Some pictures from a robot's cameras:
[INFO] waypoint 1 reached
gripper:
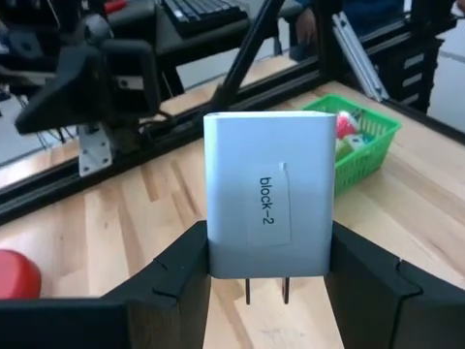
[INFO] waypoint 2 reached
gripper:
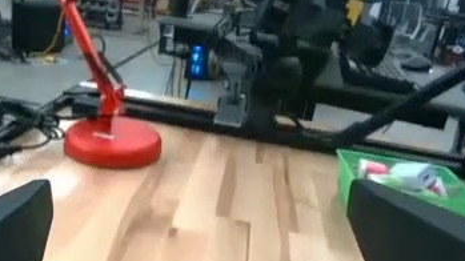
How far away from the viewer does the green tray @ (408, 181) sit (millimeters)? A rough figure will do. approx. 569 millimeters
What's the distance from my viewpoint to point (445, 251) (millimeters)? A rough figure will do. approx. 83 millimeters
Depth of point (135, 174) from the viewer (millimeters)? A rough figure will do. approx. 582 millimeters
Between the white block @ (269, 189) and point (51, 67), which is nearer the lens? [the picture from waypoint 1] the white block @ (269, 189)
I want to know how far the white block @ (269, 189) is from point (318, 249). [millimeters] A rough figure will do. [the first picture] approx. 22 millimeters
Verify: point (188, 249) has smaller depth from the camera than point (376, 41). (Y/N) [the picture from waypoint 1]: Y
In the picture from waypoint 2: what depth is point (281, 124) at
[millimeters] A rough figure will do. approx. 828 millimeters
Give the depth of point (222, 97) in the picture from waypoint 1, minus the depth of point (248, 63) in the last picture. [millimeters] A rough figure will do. -274 millimeters
